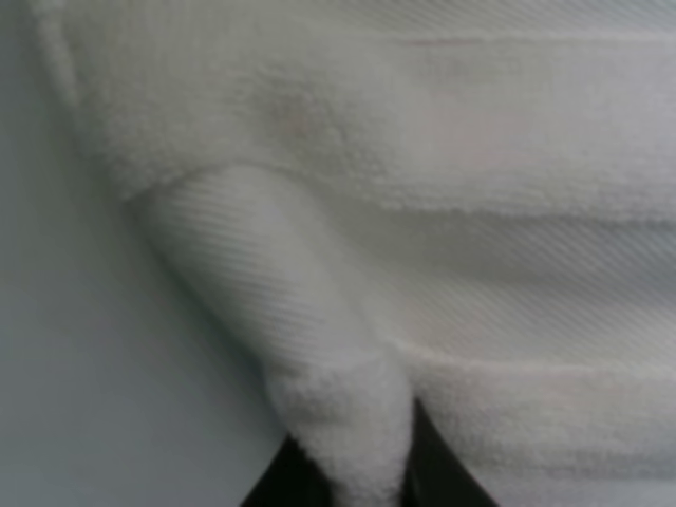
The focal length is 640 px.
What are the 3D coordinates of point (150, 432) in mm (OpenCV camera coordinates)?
(-33, 31, 114)

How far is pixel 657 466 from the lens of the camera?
4.34 inches

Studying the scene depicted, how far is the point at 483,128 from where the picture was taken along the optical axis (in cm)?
9.6

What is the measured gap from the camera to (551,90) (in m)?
0.10

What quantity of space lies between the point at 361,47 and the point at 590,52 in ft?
0.11

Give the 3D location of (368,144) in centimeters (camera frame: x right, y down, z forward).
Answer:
(0.4, -1.6, 9.4)

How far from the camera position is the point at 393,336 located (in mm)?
105

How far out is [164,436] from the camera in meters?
0.11

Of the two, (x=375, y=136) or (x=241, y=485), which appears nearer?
(x=375, y=136)

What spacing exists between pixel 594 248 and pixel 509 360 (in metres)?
0.02

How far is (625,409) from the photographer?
108 mm

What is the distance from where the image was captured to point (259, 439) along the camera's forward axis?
114mm

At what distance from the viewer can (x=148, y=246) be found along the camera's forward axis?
0.10 metres

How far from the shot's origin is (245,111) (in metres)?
0.10

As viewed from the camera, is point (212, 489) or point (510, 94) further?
point (212, 489)

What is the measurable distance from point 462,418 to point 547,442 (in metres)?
0.01

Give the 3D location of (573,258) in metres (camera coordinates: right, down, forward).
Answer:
(0.036, 0.000, 0.099)

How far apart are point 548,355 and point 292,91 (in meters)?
0.06

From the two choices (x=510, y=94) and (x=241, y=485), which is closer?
(x=510, y=94)
